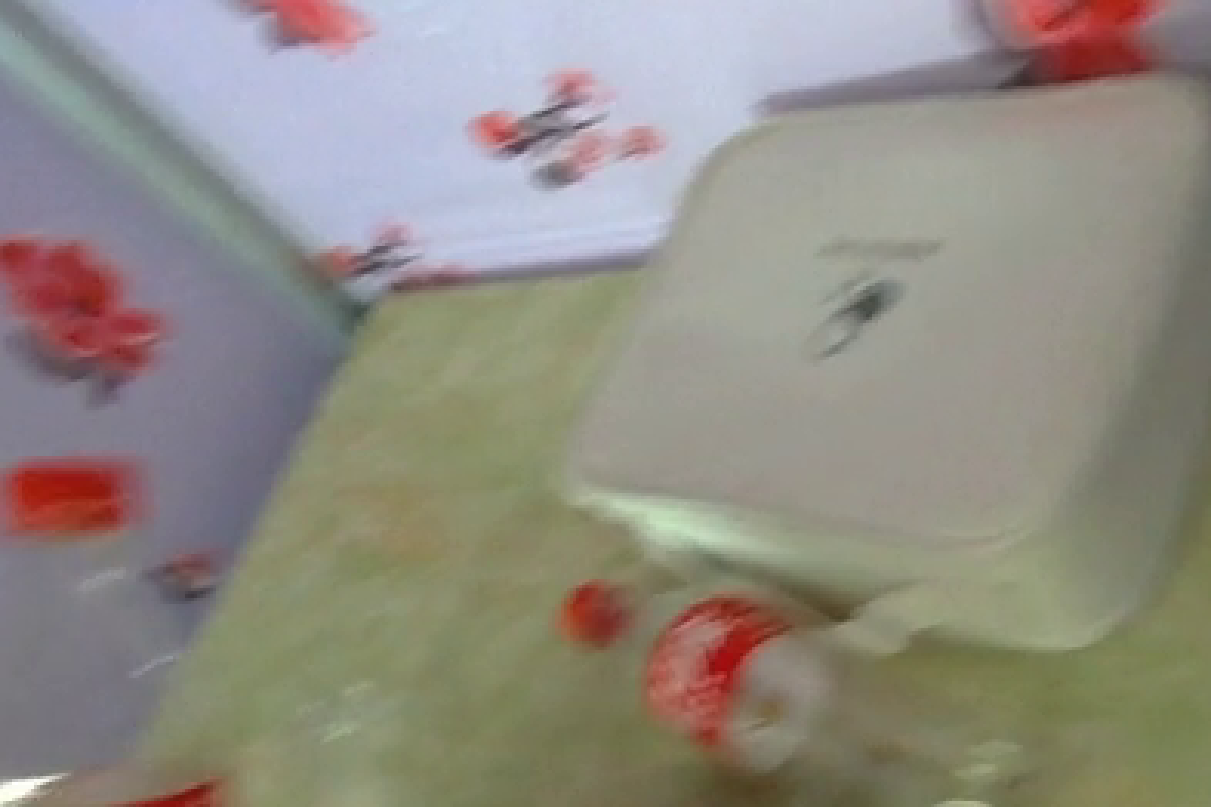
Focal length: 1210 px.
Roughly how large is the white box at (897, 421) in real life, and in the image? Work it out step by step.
Physical span ≈ 23.0 cm
Opposite edges: (835, 600), (1013, 95)
Span in pixels = √((1013 − 835)² + (600 − 95)²) = 535 px
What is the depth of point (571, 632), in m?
0.56
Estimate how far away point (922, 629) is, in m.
0.51
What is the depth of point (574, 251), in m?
0.77
